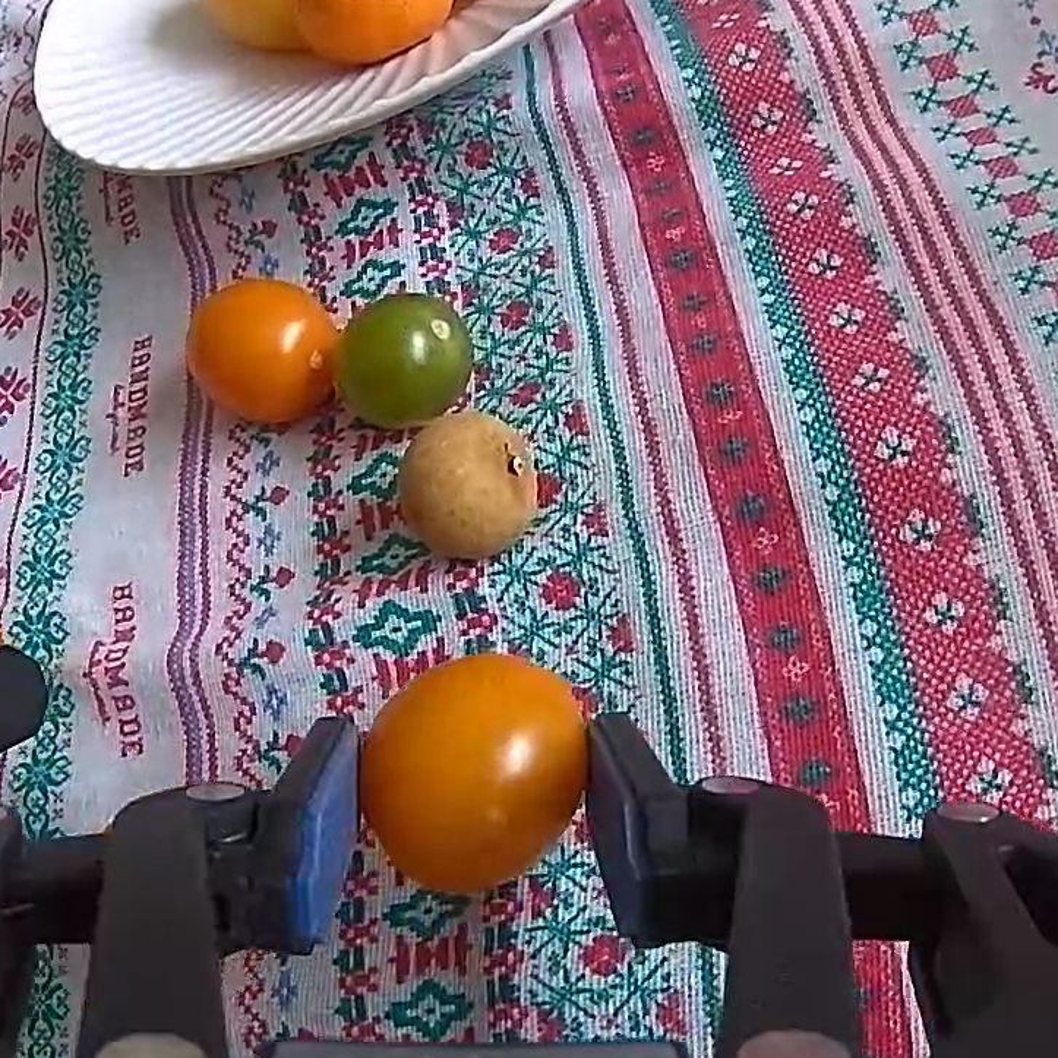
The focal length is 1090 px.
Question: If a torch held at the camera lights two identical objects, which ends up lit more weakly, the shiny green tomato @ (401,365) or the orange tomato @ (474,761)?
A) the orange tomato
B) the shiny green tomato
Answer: B

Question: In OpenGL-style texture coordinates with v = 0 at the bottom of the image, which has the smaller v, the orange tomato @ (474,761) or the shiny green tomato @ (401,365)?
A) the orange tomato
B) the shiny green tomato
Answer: A

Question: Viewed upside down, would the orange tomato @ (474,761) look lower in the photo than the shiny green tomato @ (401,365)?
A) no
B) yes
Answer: A

